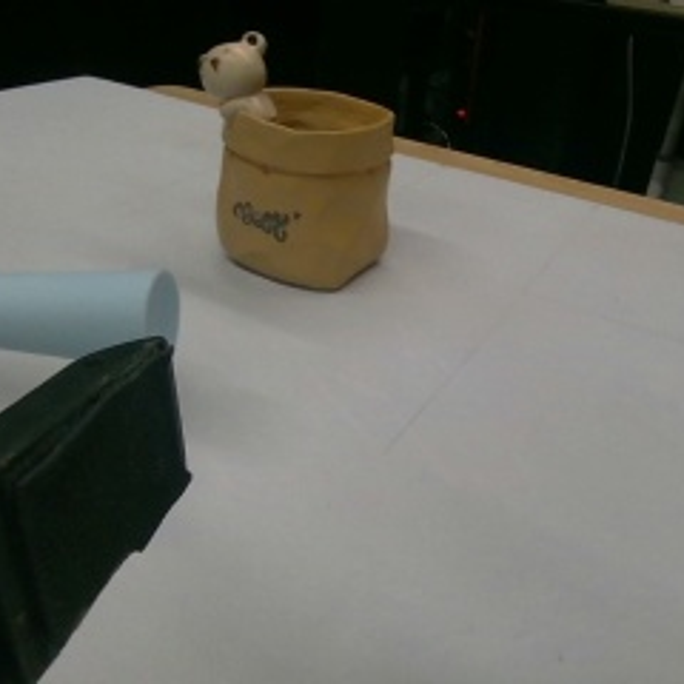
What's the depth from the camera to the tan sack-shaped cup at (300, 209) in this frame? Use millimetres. 272 mm
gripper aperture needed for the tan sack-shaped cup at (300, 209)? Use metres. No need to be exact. 0.08 m
